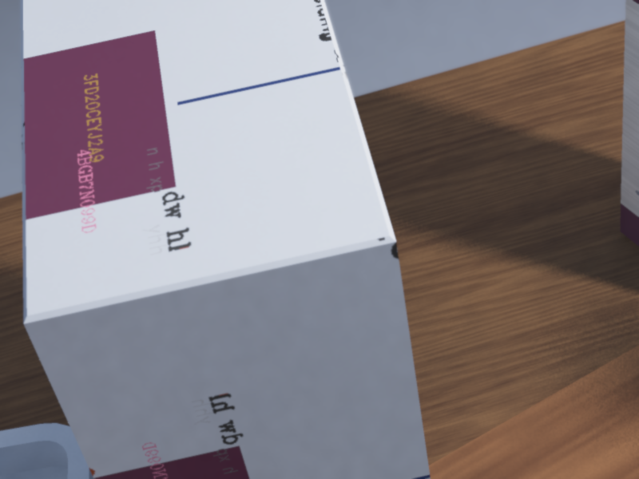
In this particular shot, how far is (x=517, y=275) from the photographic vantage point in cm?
47.6

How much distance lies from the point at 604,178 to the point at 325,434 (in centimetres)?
28.6

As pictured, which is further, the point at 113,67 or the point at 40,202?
the point at 113,67

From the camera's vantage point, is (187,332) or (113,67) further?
(113,67)

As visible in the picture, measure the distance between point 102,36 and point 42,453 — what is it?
21.0cm

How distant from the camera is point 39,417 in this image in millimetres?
461

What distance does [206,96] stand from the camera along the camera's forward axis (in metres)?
0.24

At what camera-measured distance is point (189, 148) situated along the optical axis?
23.5 cm

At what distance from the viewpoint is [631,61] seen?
0.42m

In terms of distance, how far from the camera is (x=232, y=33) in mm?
257

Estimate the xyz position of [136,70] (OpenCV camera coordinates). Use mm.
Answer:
(-35, -32, 253)

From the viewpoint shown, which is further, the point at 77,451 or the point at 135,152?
the point at 77,451

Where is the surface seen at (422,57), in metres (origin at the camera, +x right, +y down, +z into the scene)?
(0.123, -0.218, 1.608)

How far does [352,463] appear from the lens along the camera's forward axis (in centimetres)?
25.2

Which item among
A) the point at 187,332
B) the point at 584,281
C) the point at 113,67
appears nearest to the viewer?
the point at 187,332

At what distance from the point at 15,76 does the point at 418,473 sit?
4.973 ft

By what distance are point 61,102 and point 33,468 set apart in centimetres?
22.0

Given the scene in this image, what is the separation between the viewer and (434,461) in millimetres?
426

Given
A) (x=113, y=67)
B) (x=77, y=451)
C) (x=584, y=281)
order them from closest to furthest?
(x=113, y=67)
(x=77, y=451)
(x=584, y=281)

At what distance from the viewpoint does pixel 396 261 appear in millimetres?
216

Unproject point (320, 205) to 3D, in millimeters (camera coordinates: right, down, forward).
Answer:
(0, -6, 220)

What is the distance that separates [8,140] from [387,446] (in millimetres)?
1419
